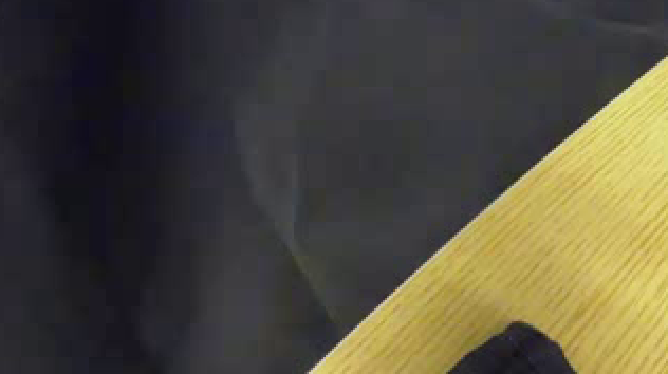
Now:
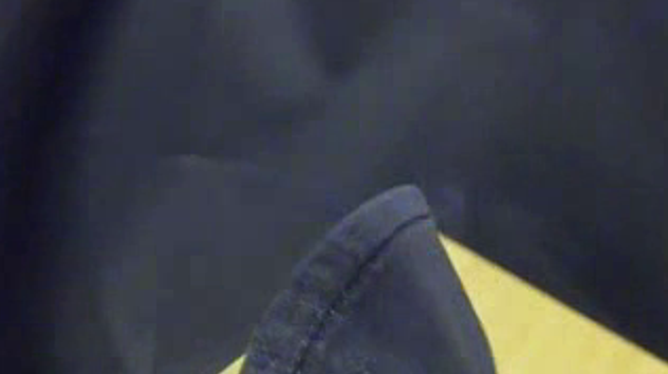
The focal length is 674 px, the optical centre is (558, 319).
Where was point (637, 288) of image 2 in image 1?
out of view
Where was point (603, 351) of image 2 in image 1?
out of view
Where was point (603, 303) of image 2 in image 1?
out of view
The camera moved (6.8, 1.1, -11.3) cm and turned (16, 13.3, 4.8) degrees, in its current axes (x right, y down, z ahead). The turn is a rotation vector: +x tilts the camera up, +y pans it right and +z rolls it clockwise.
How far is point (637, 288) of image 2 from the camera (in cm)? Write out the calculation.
Same point in image 1: out of view, so can't triangulate
Estimated depth ≈ 49.3 cm
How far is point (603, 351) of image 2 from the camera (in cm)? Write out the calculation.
Same point in image 1: out of view, so can't triangulate
Estimated depth ≈ 45.3 cm
